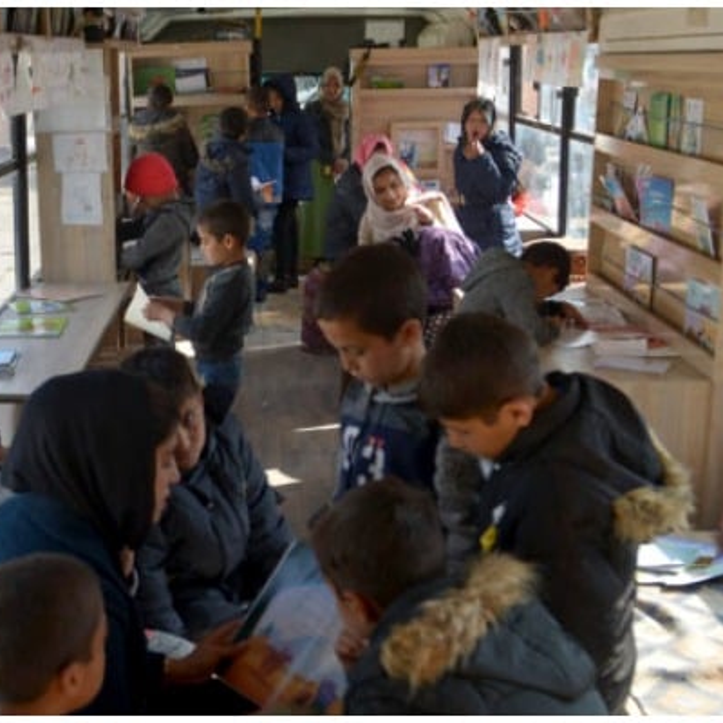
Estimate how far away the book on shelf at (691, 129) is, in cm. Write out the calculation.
Edge pixels: (694, 97), (689, 154)
True span ≈ 21.9 cm
Apparent span = √((694 − 689)² + (154 − 97)²) = 57 px
Focal length ≈ 1250 px
Depth = focal length × true span / apparent span = 1250 × 21.9 / 57 = 480.3 cm
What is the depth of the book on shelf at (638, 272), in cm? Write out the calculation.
Edge pixels: (643, 249), (638, 302)
True span ≈ 23.3 cm
Apparent span = √((643 − 638)² + (302 − 249)²) = 53 px
Depth = focal length × true span / apparent span = 1250 × 23.3 / 53 = 549.5 cm
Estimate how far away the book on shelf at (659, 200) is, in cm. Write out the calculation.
Edge pixels: (658, 175), (654, 230)
True span ≈ 22.6 cm
Apparent span = √((658 − 654)² + (230 − 175)²) = 55 px
Depth = focal length × true span / apparent span = 1250 × 22.6 / 55 = 513.6 cm
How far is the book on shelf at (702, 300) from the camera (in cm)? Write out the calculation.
Edge pixels: (702, 280), (702, 314)
True span ≈ 12.4 cm
Apparent span = 314 − 280 = 34 px
Depth = focal length × true span / apparent span = 1250 × 12.4 / 34 = 455.9 cm
